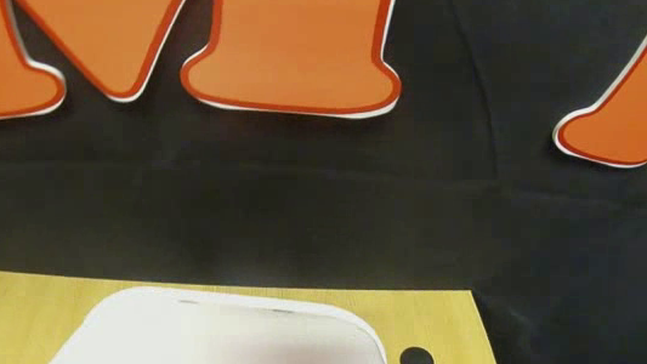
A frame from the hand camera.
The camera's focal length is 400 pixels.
I'd like the distance from the camera to the spot at pixel (304, 67). In centimetres, please. No need to be exact. Return JSON.
=> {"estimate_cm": 24}
Compute the depth of the spot at pixel (486, 148) in camera coordinates. In centimetres, please. No need to be exact. Return JSON.
=> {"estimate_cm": 31}
Roughly how far is the spot at pixel (508, 300) from the spot at pixel (304, 67) in the actual scene (centimetres)? No need to be exact. Return JSON.
=> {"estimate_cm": 55}
Is it the spot at pixel (508, 300) or the spot at pixel (254, 118) that's closer to the camera? Return JSON.
=> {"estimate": "spot at pixel (254, 118)"}
What depth would a depth sensor at the camera report for the spot at pixel (440, 33) (centimetres)? No need to be exact. Return JSON.
=> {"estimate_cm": 23}
